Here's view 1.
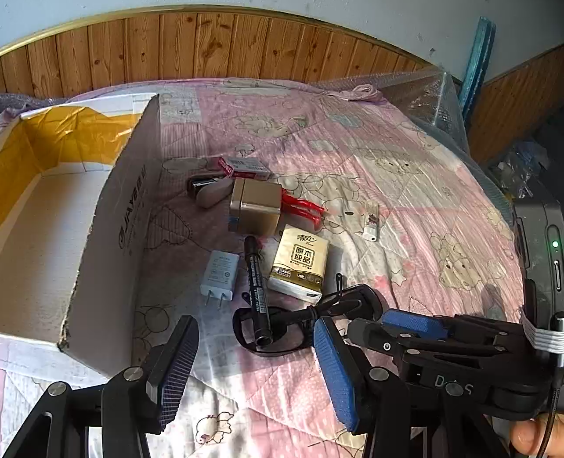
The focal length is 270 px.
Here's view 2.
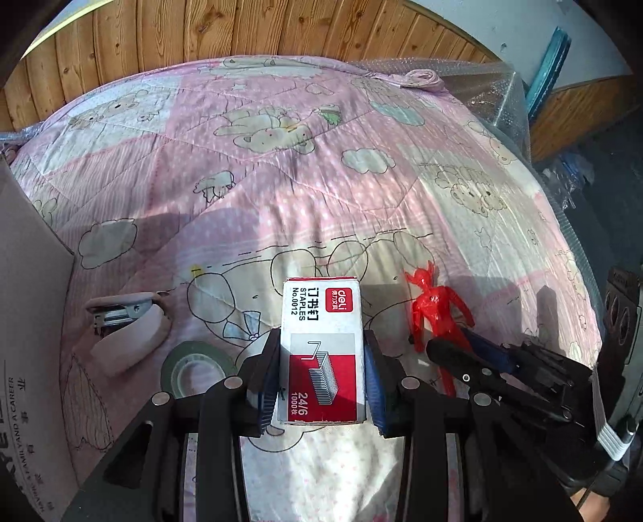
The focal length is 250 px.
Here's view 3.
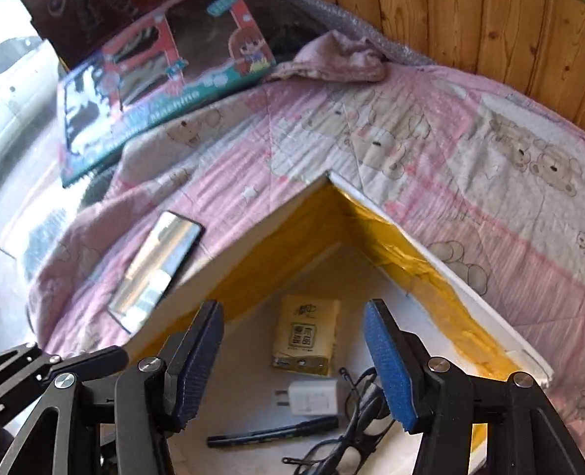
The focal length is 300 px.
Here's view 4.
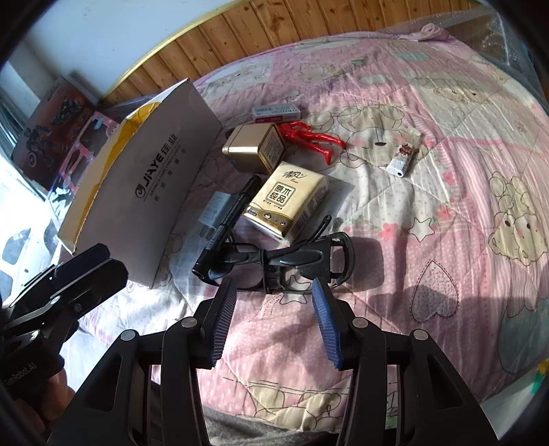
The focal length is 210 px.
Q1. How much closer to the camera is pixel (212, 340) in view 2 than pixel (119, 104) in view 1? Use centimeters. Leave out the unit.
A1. 13.9

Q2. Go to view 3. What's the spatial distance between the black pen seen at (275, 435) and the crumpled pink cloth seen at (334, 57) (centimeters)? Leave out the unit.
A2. 52.4

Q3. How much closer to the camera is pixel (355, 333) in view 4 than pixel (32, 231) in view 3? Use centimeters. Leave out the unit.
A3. 41.1

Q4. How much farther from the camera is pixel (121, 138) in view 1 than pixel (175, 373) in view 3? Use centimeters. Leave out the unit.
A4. 23.3

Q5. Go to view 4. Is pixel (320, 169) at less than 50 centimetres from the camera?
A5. Yes

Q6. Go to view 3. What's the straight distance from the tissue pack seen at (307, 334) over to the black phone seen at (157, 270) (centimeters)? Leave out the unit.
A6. 22.5

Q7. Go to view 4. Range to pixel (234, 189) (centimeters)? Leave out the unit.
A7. 26.6

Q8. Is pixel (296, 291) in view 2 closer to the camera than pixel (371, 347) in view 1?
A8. Yes

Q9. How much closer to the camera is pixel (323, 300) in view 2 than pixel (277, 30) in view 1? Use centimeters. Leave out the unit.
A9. 47.1

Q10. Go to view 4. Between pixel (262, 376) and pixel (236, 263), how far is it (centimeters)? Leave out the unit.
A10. 10.5

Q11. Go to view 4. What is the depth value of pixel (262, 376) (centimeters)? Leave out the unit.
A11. 14.9

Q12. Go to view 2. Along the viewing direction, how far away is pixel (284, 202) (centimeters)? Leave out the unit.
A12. 19.2

